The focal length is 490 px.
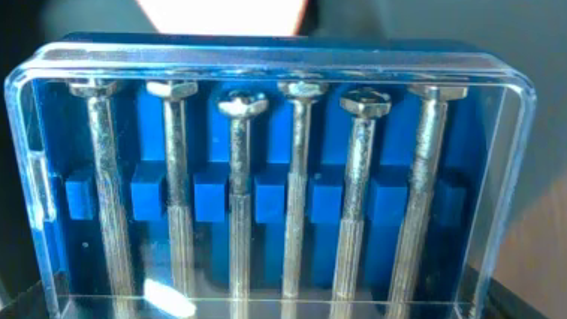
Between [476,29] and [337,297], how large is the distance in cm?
24.7

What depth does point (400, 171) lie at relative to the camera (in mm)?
86

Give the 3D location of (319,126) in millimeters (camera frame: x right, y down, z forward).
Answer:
(6, -6, 82)

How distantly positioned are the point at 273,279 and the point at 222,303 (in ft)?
0.036

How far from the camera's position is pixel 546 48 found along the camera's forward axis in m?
0.302

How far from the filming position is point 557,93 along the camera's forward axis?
309mm

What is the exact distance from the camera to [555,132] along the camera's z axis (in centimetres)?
31.5

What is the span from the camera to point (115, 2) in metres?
0.245

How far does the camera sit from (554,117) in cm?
31.2

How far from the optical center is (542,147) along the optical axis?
1.034ft

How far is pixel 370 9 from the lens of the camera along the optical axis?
10.85 inches

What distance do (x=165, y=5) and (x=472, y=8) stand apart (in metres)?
0.178

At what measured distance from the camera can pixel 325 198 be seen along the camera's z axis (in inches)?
3.31

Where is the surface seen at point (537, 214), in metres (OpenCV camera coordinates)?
(0.164, 0.035, 0.325)

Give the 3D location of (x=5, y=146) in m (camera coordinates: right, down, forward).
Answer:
(-0.142, -0.007, 0.238)
